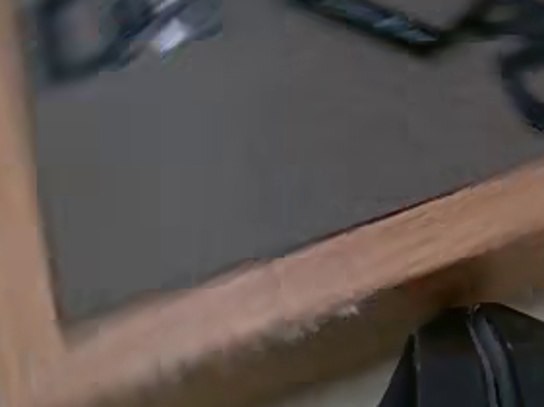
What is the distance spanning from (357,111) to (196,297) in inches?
1.30

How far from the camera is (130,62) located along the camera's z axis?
116 mm

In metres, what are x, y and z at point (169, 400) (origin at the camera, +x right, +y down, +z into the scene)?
(-0.012, 0.024, 0.095)

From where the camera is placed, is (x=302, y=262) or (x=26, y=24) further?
(x=26, y=24)

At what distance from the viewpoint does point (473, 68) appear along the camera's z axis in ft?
0.344

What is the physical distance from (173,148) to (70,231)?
1.7 cm

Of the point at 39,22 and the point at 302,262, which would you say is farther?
the point at 39,22

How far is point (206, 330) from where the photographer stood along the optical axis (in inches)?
3.55

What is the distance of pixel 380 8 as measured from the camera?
11.4 cm

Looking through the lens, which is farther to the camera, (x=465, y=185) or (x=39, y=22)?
(x=39, y=22)

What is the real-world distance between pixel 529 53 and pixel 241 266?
0.050m

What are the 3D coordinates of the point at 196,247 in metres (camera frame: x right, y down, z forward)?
(-0.009, 0.005, 0.097)

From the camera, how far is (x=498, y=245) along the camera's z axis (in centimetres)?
8.7

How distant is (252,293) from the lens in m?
0.091

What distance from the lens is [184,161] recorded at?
10.4cm

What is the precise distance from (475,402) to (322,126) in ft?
0.155

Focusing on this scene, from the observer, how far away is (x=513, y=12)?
4.30 inches

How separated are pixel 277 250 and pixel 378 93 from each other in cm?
2.7

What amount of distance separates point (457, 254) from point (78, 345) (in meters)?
0.046

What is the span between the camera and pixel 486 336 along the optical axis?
75 millimetres

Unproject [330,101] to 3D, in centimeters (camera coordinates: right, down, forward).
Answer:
(0.8, -1.4, 10.6)
